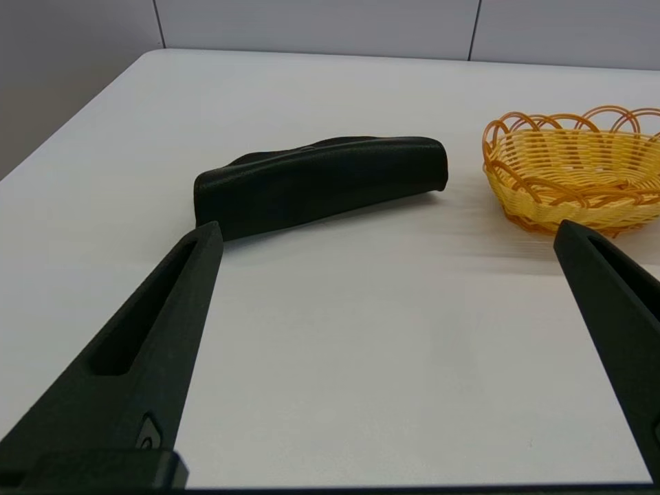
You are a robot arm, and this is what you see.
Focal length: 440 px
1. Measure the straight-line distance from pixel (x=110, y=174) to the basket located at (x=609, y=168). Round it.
around 0.40 m
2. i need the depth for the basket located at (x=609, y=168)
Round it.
around 0.34 m
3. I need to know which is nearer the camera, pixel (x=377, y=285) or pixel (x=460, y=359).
pixel (x=460, y=359)
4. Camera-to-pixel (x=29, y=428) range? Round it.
around 0.07 m
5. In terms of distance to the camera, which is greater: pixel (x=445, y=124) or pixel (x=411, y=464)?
pixel (x=445, y=124)
